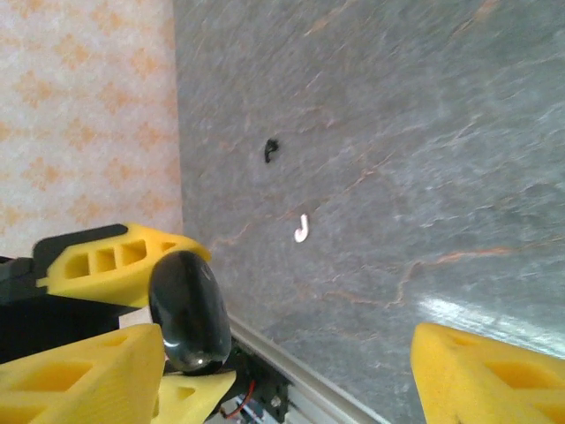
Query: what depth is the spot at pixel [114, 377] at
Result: Around 68 millimetres
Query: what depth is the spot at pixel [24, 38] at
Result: Around 568 millimetres
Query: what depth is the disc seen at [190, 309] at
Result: Around 119 millimetres
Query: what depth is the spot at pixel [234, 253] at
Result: Around 538 millimetres
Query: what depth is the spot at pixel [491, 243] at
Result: Around 247 millimetres
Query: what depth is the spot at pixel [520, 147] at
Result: Around 227 millimetres
